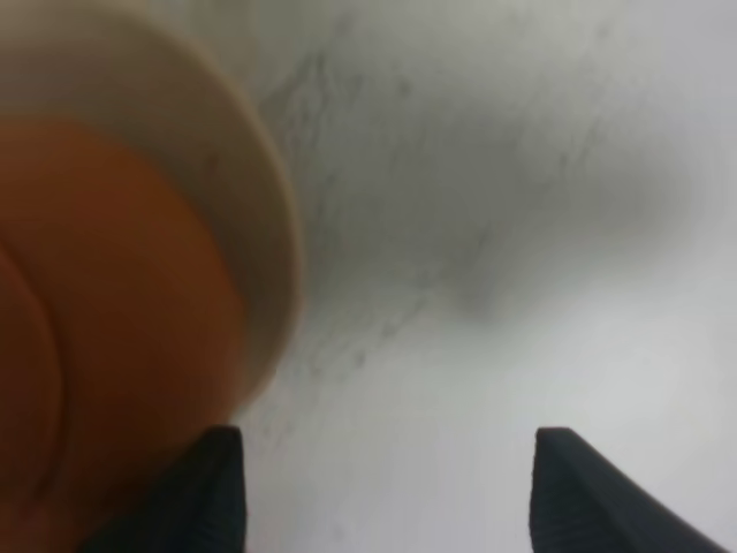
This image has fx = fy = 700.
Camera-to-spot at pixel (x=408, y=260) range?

16.7 cm.

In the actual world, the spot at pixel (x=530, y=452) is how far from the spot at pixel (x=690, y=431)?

3.8 cm.

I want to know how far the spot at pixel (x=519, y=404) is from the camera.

17.2 cm.

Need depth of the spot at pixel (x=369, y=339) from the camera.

17.2 cm.

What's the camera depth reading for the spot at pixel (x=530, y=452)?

17.4 cm.

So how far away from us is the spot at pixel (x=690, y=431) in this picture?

16.8 cm.

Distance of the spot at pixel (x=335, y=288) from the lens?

17.1 cm.

